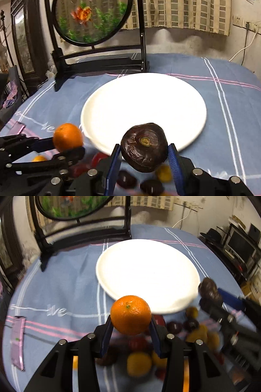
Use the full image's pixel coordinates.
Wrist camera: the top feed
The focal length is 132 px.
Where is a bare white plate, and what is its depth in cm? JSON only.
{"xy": [143, 93], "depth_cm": 32.7}
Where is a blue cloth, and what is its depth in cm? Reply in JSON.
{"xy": [243, 124], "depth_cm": 22.4}
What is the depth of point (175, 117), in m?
0.264
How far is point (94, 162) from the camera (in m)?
0.171
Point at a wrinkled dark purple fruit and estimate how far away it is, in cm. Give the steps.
Pixel: (144, 146)
Edge pixels: (139, 124), (149, 172)
Size in pixels = sqrt((149 - 139)**2 + (172 - 124)**2) = 49 px
Physical size ~ 4.4 cm
Distance = focal length * physical size / size in pixels = 132 * 4.4 / 49 = 11.9 cm
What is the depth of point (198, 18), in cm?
59.4
